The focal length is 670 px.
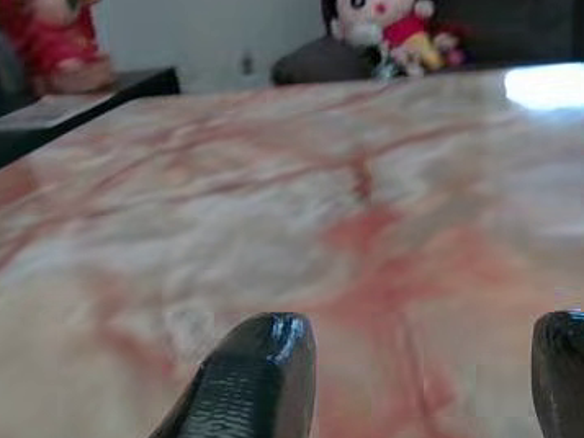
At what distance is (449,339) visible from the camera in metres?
0.271

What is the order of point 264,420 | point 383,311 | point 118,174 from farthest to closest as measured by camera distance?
point 118,174
point 383,311
point 264,420

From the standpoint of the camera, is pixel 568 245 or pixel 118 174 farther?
pixel 118 174

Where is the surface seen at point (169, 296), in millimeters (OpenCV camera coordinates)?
(-62, 40, 350)

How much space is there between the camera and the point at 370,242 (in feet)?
1.214

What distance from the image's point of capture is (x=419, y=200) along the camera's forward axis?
1.359ft

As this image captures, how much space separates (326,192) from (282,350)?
37.7 cm

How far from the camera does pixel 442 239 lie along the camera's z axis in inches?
14.15

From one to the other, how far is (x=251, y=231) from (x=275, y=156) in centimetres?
14.7

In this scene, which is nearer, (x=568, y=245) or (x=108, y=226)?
(x=568, y=245)

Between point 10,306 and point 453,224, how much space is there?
0.807 ft

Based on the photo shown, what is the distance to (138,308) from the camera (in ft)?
1.130

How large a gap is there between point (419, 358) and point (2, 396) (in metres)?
0.178

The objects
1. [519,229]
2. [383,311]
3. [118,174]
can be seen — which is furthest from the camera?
[118,174]

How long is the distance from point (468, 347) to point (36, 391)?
0.184m

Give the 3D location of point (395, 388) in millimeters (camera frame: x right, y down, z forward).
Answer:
(39, 65, 248)

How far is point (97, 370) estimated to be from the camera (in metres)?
0.298

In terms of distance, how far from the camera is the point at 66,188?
560mm

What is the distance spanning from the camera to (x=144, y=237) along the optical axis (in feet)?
1.419

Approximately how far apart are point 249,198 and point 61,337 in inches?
6.80

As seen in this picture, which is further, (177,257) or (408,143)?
(408,143)

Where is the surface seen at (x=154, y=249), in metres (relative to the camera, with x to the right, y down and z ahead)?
(-0.081, 0.019, 0.411)

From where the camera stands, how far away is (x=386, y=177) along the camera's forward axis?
460 millimetres
